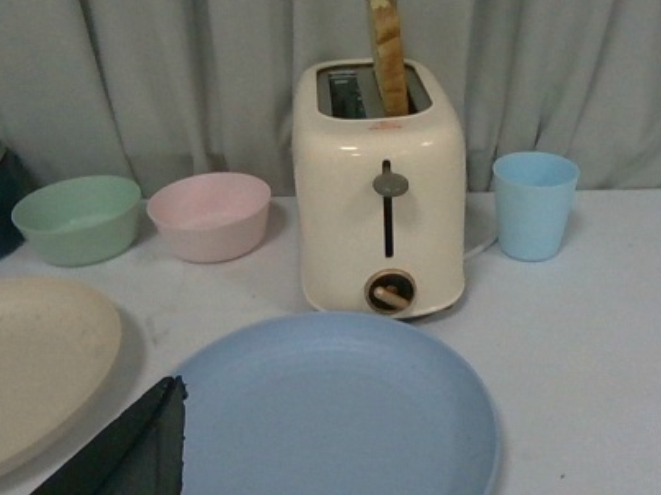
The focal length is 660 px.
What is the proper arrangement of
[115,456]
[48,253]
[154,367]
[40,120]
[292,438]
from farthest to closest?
[40,120] → [48,253] → [154,367] → [292,438] → [115,456]

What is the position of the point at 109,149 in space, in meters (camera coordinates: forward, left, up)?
(0.701, 0.233, 0.103)

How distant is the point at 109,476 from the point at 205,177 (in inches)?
24.58

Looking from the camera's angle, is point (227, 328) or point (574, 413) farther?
point (227, 328)

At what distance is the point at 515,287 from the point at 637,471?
0.203 m

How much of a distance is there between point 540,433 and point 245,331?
0.219 metres

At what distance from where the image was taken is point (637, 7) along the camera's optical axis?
581 mm

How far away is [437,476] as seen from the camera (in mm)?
392

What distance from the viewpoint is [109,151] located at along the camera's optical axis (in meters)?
0.702

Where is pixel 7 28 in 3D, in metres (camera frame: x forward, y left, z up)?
(0.622, 0.301, 0.205)

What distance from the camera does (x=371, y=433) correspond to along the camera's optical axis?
426 millimetres

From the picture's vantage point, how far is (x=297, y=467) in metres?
0.407

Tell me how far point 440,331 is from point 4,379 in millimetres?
330

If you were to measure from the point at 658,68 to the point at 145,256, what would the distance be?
536mm

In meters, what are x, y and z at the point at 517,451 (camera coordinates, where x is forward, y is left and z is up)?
(0.412, -0.119, -0.130)

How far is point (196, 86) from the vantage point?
652 mm

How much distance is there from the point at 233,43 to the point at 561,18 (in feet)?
1.008

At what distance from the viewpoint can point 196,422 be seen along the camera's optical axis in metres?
0.440

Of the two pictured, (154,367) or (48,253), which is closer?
(154,367)

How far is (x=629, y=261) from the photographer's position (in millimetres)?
589

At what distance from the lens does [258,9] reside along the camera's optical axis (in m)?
0.601

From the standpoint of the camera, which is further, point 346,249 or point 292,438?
point 346,249

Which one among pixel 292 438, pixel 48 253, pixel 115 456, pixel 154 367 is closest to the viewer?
pixel 115 456
